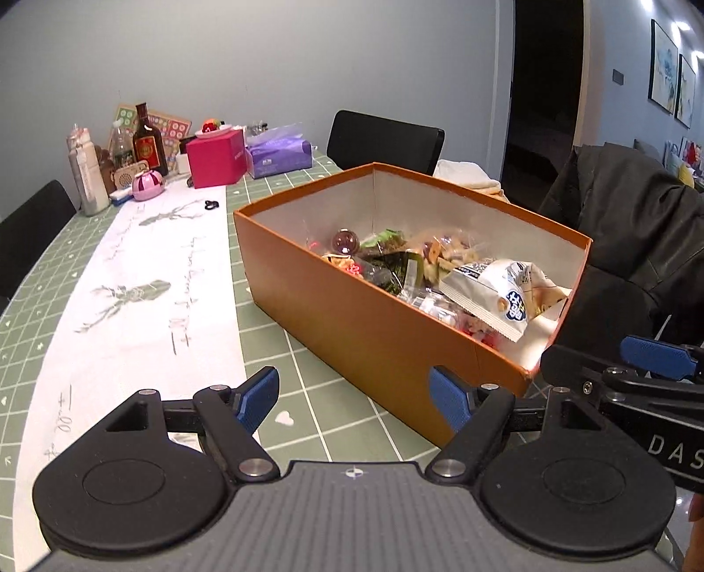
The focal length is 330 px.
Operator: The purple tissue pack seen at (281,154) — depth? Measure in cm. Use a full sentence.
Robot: Relative to the camera, the purple tissue pack seen at (281,154) sits at a depth of 72.8 cm.
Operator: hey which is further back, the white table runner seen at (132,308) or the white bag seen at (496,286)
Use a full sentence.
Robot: Between the white table runner seen at (132,308) and the white bag seen at (496,286), the more distant from the lens is the white table runner.
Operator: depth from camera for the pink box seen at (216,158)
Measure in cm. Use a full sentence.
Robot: The estimated depth of the pink box seen at (216,158) from the camera is 67.8 cm.
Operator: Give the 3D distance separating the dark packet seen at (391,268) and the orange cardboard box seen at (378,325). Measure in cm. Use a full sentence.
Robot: The 3D distance between the dark packet seen at (391,268) and the orange cardboard box seen at (378,325) comes to 17.0 cm.
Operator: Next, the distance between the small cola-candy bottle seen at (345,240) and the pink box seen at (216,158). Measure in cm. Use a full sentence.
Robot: The estimated distance from the pink box seen at (216,158) to the small cola-candy bottle seen at (345,240) is 50.2 cm.
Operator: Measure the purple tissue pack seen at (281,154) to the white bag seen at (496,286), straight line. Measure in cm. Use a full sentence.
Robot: The vector from the purple tissue pack seen at (281,154) to the white bag seen at (496,286) has a length of 63.7 cm.
